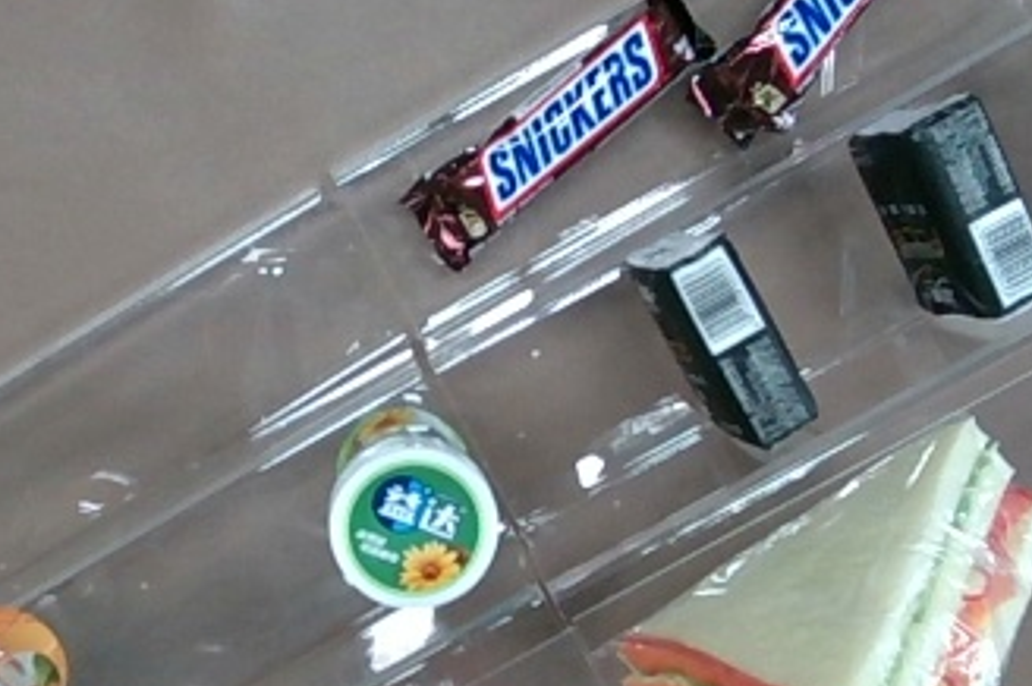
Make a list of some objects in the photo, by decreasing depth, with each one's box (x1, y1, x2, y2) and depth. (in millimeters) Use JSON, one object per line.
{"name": "small black box", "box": [626, 230, 818, 447], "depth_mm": 408}
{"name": "white bottle green label", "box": [346, 459, 491, 601], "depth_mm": 394}

